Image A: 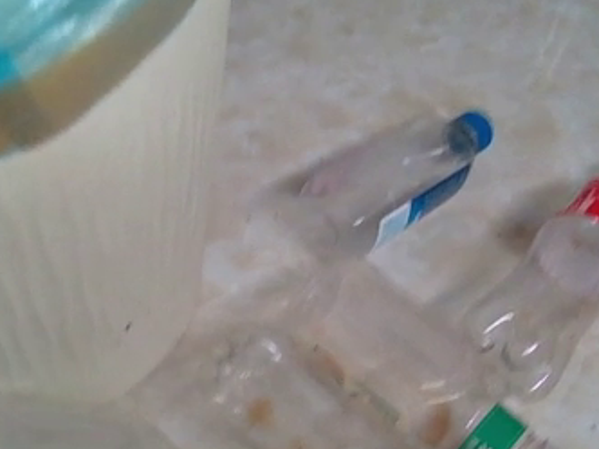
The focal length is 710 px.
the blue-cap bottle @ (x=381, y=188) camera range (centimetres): 49.0
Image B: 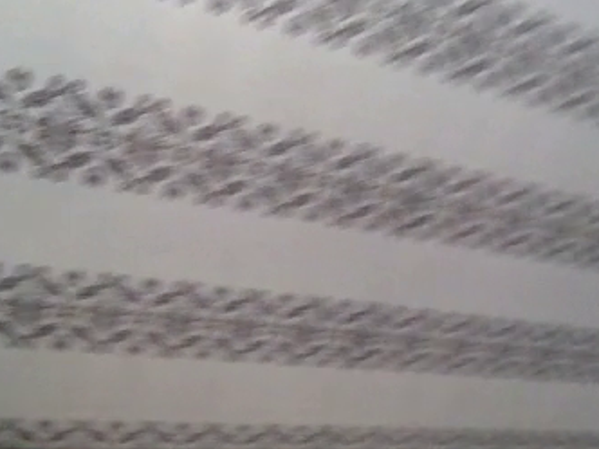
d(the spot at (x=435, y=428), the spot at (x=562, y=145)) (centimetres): 30.9
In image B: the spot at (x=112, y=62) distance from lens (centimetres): 47.5
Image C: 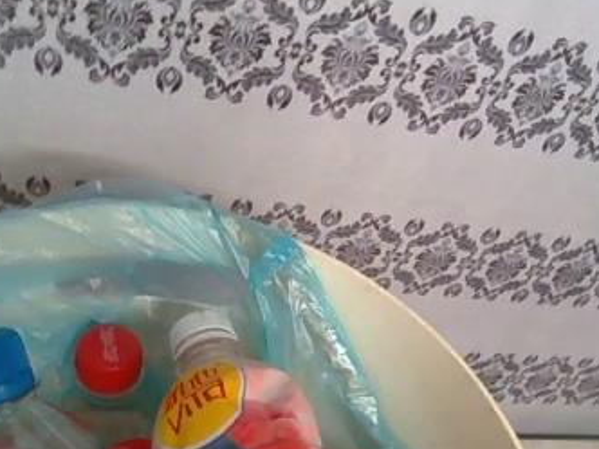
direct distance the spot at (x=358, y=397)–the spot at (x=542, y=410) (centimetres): 45.2
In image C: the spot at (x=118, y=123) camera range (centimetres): 37.7
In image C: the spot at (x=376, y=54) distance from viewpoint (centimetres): 38.3
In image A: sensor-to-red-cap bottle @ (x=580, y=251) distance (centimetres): 42.3
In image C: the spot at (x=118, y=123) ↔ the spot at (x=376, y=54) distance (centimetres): 13.9
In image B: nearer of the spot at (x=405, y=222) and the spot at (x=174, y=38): spot at (x=174, y=38)
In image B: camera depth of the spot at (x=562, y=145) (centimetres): 66.1
